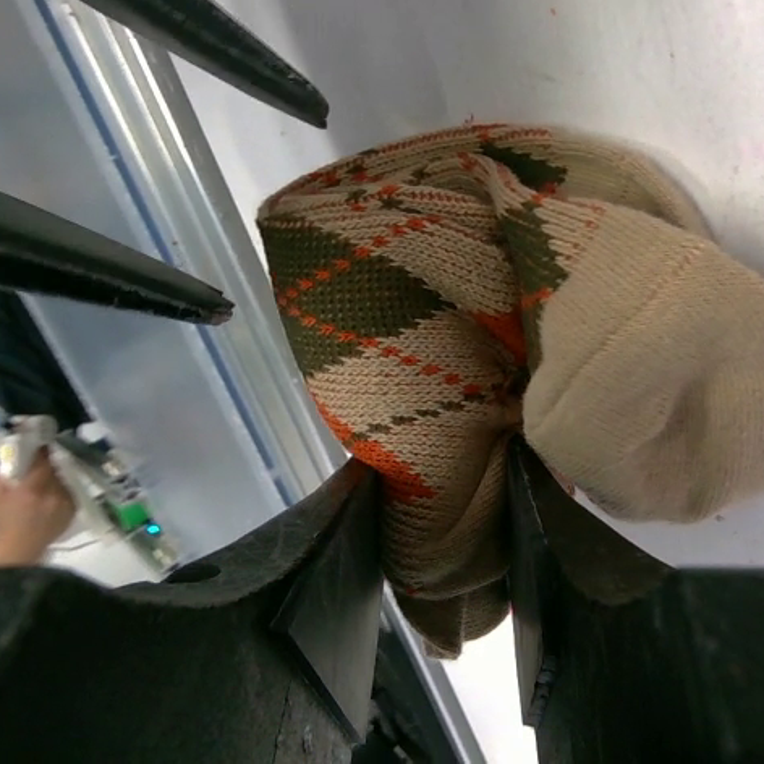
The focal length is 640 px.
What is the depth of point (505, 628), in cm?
22.7
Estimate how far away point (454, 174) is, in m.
0.12
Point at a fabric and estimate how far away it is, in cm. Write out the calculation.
Location: (488, 282)
Edge pixels: (439, 132), (645, 519)
Span in pixels = √((645 − 439)² + (519 − 132)²) = 438 px
Actual span ≈ 8.2 cm
Depth = focal length × actual span / span in pixels = 640 × 8.2 / 438 = 12.0 cm
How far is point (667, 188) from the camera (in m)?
0.10
